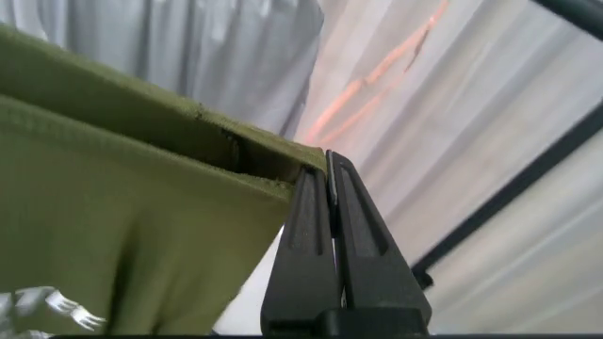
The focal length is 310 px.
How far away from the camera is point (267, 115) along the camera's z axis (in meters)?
0.58
